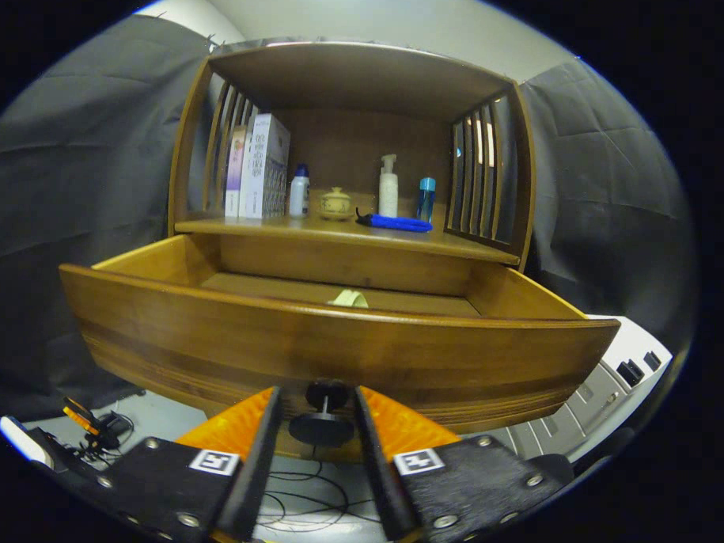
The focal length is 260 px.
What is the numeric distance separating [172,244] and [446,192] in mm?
648

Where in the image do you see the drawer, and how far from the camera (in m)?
(342, 337), 0.137 m

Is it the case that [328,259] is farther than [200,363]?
Yes

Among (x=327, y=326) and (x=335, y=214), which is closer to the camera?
(x=327, y=326)

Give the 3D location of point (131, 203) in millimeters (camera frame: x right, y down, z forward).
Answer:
(-714, -270, 556)

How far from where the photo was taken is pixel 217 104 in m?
0.330

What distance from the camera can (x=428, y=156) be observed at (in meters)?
0.622

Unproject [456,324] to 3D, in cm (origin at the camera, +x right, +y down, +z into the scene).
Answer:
(5.5, 3.4, 13.9)

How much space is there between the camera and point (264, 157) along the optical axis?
0.412 metres

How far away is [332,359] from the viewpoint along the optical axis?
14.1cm

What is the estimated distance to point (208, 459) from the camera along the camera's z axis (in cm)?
5.1

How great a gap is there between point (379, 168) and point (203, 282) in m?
0.519

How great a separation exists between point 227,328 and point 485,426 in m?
0.226

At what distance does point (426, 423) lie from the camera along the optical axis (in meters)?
0.095

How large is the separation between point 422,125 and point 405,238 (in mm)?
474

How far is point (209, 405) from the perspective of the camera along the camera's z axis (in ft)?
0.499

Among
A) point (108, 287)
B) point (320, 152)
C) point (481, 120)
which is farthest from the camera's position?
point (320, 152)

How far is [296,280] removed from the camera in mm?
454
